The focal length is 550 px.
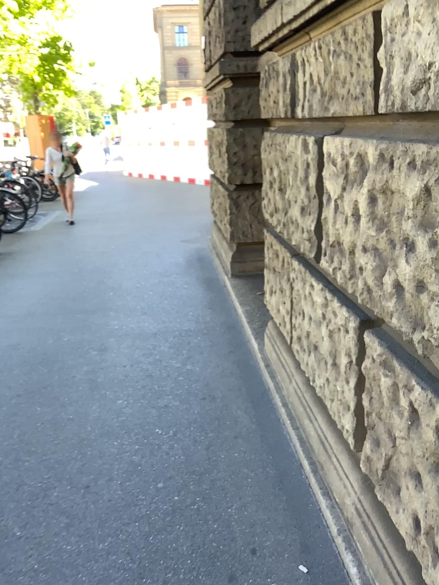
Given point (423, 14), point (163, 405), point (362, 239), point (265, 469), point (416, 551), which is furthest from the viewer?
point (163, 405)

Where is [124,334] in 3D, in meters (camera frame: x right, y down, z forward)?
(-0.67, 0.29, 3.90)

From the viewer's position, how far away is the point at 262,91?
8.80 feet

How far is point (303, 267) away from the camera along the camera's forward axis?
2.16 metres

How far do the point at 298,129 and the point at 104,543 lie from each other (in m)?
1.69

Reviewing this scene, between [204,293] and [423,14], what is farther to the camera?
[204,293]

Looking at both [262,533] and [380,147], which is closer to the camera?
[380,147]

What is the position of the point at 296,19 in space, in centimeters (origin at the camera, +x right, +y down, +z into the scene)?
(27, -94, 191)

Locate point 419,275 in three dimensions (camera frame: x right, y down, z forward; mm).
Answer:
(428, -37, 1177)

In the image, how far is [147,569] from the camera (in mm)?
1795

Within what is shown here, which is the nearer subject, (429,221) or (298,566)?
(429,221)

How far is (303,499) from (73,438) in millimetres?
1150

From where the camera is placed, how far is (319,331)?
2.01 meters

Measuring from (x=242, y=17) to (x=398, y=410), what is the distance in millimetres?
3626

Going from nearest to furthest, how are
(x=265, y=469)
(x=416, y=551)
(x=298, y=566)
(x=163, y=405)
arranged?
(x=416, y=551), (x=298, y=566), (x=265, y=469), (x=163, y=405)

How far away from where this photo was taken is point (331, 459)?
1.98 metres

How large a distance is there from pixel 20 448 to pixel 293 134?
1858 millimetres

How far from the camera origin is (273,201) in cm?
264

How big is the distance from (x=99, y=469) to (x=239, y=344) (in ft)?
4.76

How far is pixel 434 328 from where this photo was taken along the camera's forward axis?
111cm

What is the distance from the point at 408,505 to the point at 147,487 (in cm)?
119

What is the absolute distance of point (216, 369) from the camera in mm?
3218

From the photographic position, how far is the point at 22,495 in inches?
87.6
